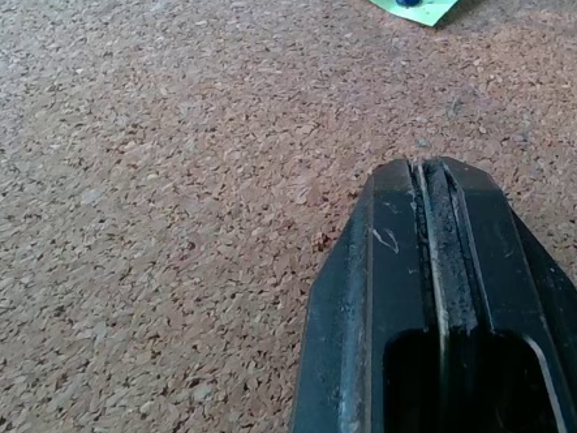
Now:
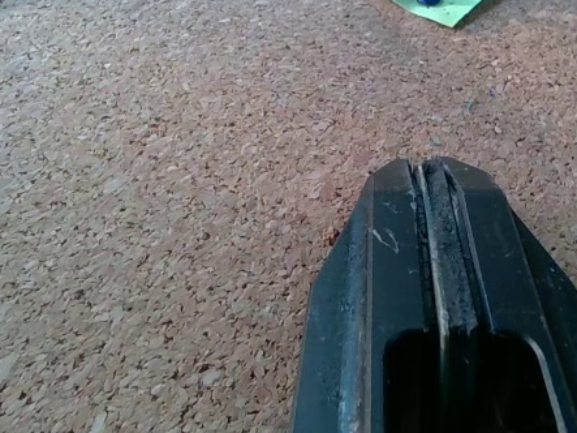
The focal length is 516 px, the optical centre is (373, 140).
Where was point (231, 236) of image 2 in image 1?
[217, 245]
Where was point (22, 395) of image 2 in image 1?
[2, 421]
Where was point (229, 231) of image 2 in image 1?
[215, 240]
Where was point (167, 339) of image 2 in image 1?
[154, 354]
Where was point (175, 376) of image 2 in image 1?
[164, 392]
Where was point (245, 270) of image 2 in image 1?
[233, 280]
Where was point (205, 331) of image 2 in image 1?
[194, 344]
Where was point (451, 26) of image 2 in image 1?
[431, 26]
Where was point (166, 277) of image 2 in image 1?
[150, 289]
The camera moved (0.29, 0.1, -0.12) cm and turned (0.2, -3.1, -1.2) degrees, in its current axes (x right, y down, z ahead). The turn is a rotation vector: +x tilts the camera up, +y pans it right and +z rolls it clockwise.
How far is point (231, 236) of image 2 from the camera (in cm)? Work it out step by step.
In image 1: (217, 245)
Lens distortion: small
With the camera's turn undone = (217, 245) rotated by (-0.2, 3.1, 1.2) degrees = (245, 242)
Parallax in x = 245 - 231 = 14 px
Pixels from centre = 245 - 373 = -128 px
Depth = (focal length × move right - pixels from centre × move ahead) / parallax = (516 × 0.29 - (-128) × (-0.12)) / 14 = (149.64 - 15.36) / 14 = 134.28 / 14 = 9.6 cm
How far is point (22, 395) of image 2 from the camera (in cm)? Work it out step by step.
In image 1: (2, 421)
Lens distortion: small
With the camera's turn undone = (2, 421) rotated by (-0.2, 3.1, 1.2) degrees = (37, 406)
Parallax in x = 37 - 22 = 15 px
Pixels from centre = 37 - 373 = -336 px
Depth = (focal length × move right - pixels from centre × move ahead) / parallax = (516 × 0.29 - (-336) × (-0.12)) / 15 = (149.64 - 40.32) / 15 = 109.32 / 15 = 7.3 cm
